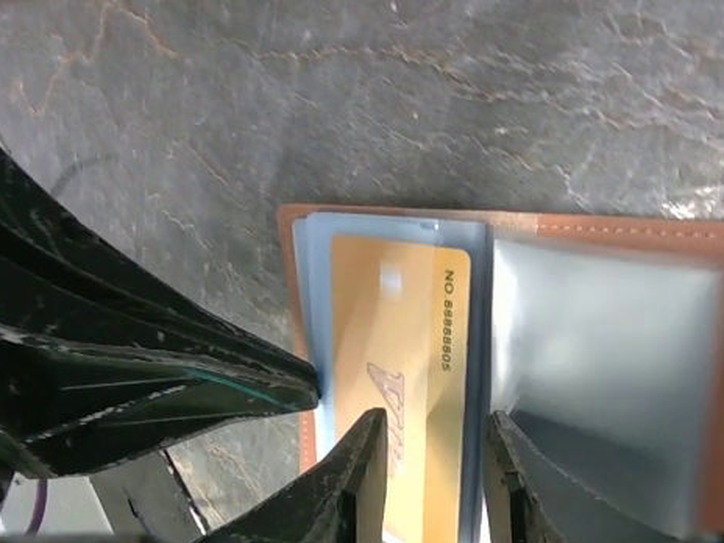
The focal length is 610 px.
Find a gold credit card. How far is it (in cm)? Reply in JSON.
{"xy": [401, 294], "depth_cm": 15.9}
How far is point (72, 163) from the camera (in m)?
0.354
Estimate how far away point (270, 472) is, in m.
0.249
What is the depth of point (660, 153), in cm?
11.9
